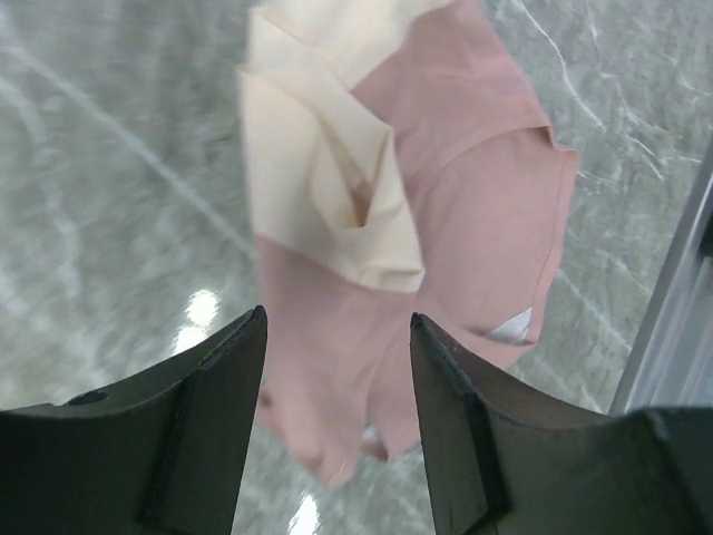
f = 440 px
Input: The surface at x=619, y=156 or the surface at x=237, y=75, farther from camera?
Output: surface at x=619, y=156
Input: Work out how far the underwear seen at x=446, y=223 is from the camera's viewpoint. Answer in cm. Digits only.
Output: 27.0
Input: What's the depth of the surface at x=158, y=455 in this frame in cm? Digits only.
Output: 7.0
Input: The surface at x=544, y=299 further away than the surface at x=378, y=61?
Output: yes
